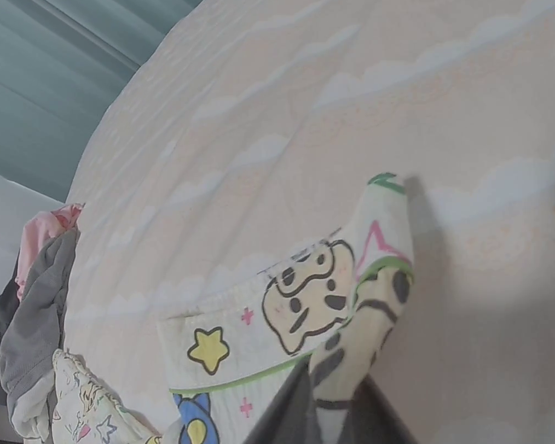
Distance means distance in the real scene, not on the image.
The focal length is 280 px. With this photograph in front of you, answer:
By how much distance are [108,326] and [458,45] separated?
1.110 ft

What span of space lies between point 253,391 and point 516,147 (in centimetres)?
13.2

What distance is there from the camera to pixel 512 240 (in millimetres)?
65

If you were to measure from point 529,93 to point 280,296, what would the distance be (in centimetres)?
12.4

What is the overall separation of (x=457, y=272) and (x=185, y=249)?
15.9cm

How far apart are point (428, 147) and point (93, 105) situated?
71.52 inches

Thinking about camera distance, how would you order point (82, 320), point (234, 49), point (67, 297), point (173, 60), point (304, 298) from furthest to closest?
point (173, 60), point (67, 297), point (82, 320), point (234, 49), point (304, 298)

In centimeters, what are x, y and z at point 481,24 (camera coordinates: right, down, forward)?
(8.9, -8.9, 8.9)

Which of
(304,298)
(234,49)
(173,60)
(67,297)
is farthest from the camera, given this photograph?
(173,60)

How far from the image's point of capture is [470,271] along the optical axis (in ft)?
0.233

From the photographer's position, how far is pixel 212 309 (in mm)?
140

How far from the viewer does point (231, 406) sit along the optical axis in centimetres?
10.8

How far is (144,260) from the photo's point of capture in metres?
0.226

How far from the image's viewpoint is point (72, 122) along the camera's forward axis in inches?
58.15

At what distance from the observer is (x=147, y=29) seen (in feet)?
3.496

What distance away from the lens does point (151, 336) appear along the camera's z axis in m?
0.183

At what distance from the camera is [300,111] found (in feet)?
0.501

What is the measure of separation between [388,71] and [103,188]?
0.548 metres

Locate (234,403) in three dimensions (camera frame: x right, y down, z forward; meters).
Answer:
(-0.020, 0.075, 0.108)

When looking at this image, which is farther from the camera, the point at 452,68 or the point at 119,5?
the point at 119,5

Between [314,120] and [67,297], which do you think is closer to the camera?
[314,120]

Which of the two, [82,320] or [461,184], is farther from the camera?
[82,320]

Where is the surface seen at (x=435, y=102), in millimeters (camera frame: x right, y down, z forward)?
(62, -48, 96)
